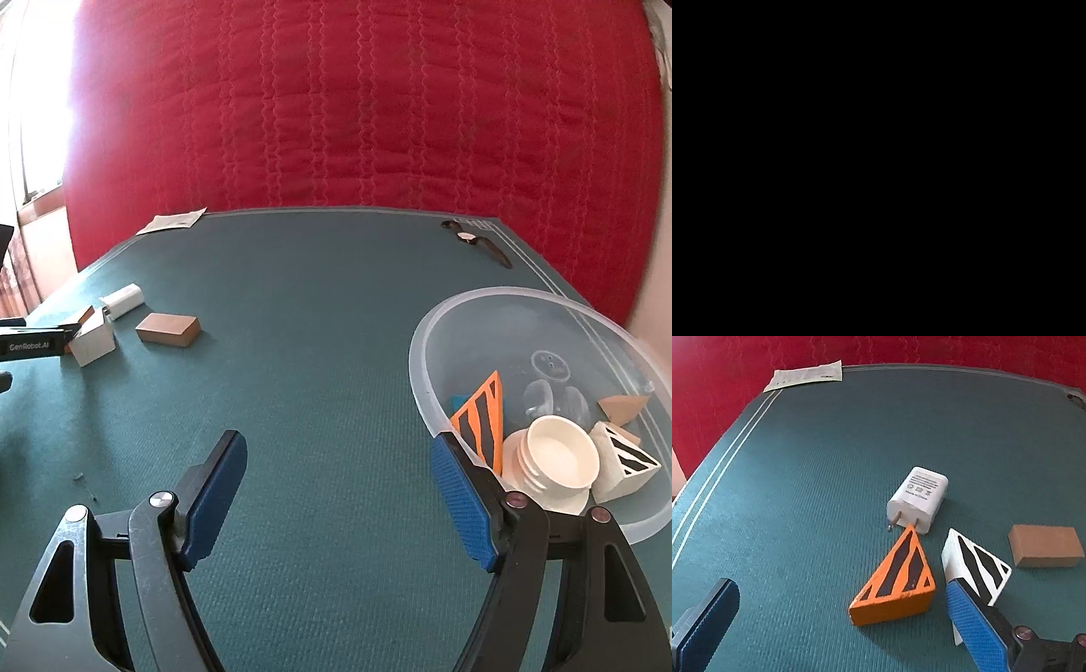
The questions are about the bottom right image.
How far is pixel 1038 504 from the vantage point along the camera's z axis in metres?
0.185

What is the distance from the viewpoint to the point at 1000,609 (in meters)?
0.127

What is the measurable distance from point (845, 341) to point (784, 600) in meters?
0.506

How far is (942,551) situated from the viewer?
157 mm

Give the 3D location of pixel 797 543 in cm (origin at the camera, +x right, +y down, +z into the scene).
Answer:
(-5.5, 2.7, 16.3)

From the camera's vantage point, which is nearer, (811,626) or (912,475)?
(811,626)

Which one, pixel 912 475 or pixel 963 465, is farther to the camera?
pixel 963 465

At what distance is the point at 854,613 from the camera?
112 mm

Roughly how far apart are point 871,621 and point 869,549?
0.051 meters

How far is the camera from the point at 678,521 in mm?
175

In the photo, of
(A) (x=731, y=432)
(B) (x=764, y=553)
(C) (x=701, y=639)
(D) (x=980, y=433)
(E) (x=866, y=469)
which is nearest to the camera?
(C) (x=701, y=639)

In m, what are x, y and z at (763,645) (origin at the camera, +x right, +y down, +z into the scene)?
(-0.061, 0.079, 0.112)

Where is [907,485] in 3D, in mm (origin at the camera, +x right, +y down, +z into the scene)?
(19, -12, 168)

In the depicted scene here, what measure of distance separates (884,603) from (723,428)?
0.663 m

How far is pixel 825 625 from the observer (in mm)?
123

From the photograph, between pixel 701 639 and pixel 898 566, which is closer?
pixel 701 639

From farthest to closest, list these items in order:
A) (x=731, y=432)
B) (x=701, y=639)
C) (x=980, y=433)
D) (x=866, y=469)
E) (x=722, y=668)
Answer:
(x=731, y=432) → (x=980, y=433) → (x=866, y=469) → (x=722, y=668) → (x=701, y=639)

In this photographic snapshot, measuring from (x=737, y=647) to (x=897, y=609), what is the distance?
94 mm

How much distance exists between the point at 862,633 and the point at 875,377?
40.5 centimetres

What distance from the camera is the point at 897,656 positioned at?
111mm

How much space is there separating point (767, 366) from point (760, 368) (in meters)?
0.020

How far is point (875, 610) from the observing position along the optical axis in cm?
11.3

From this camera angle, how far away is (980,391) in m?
0.358
